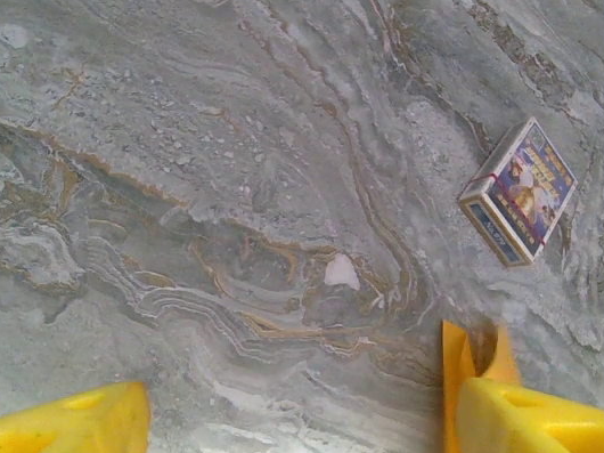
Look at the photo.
Operator: The distance from the gripper fingertips to the small patterned card at [517, 191] is what in cm?
Robot: approximately 24.4cm
